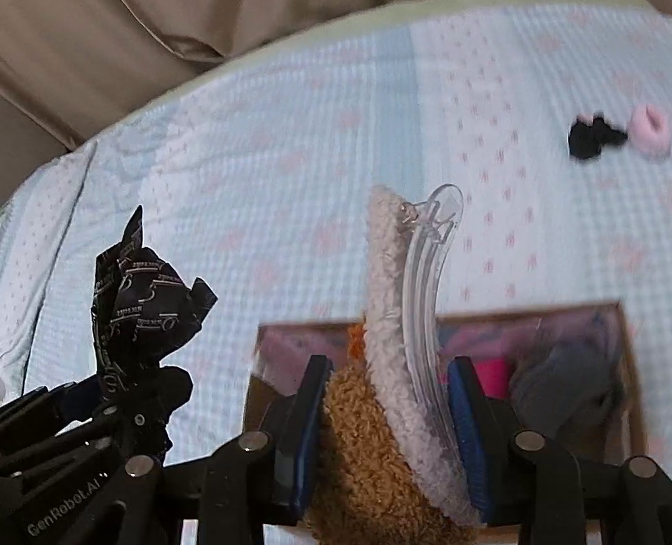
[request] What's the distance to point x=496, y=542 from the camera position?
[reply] Somewhere near 0.193 m.
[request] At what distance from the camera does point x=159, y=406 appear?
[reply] It's 0.157 m away.
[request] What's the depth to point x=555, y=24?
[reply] It's about 0.495 m away.
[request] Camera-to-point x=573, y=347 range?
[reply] Its depth is about 0.260 m.
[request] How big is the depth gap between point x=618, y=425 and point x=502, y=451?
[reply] Close to 0.143 m.
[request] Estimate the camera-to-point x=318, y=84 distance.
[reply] It's roughly 0.652 m from the lens.
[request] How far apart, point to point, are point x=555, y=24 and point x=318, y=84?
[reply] They're about 0.452 m apart.
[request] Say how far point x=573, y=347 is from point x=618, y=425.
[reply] Around 0.075 m.
